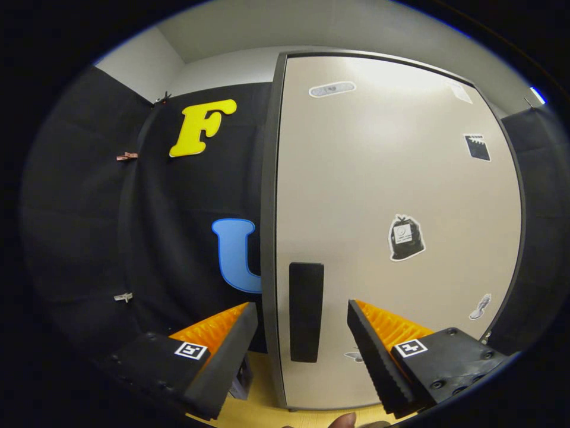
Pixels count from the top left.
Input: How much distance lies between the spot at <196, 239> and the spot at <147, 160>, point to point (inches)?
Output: 20.7in.
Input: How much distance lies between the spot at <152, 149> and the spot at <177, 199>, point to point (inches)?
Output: 14.2in.
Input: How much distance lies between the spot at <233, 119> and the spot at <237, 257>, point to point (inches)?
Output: 25.8in.
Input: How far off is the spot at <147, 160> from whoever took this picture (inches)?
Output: 29.2in.
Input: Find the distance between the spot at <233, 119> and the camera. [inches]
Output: 28.7in.
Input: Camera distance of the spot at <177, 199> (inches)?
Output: 28.7in.
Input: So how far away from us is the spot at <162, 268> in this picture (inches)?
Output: 27.5in.
